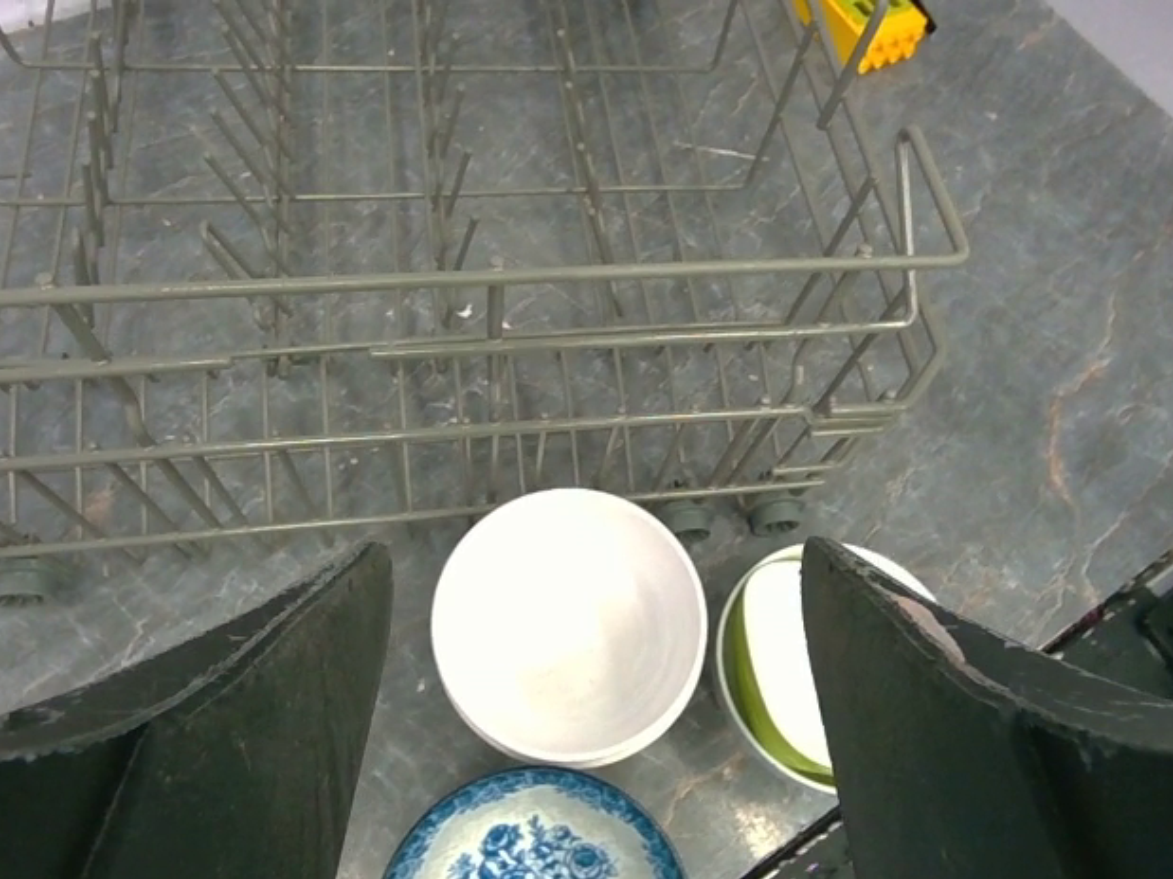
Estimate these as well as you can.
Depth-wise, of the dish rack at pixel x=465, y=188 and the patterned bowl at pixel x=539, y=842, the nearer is the patterned bowl.
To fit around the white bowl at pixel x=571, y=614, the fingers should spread 110 millimetres.
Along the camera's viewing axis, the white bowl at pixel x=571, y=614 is 372 millimetres out.
